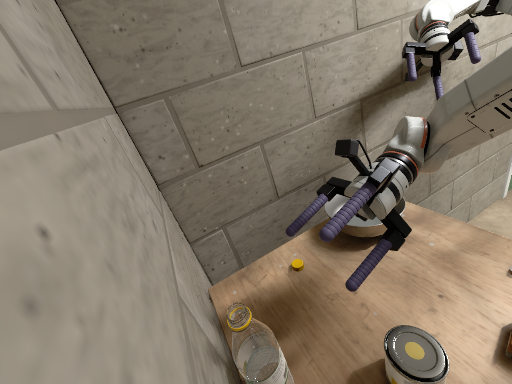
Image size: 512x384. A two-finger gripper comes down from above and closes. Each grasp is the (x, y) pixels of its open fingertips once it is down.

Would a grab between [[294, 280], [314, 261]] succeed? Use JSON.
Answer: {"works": false, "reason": "slips"}

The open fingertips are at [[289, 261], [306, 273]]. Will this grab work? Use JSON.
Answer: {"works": true}

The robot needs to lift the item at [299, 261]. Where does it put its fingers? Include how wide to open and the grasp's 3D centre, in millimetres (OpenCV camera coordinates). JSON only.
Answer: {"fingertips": [[287, 269], [308, 264]], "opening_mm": 53, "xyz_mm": [107, 191, 591]}

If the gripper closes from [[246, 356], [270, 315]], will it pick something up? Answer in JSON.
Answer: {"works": false, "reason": "slips"}

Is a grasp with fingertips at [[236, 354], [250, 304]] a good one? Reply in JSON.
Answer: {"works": true}

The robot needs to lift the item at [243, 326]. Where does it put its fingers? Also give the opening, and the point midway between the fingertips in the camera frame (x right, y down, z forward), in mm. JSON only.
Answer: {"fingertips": [[225, 340], [261, 314]], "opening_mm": 54, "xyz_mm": [-15, 174, 298]}

